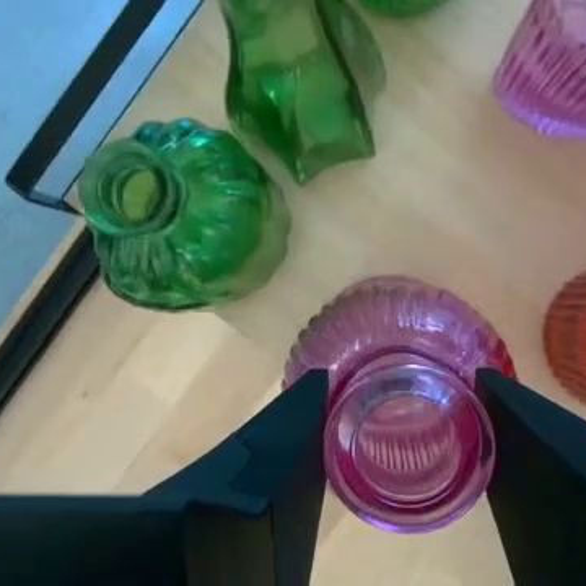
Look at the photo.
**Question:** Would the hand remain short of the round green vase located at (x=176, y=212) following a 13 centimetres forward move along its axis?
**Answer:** No

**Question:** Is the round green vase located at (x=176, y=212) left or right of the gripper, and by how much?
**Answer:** 6.1 centimetres left

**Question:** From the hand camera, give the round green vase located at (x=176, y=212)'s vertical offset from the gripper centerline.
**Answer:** 2.6 centimetres up

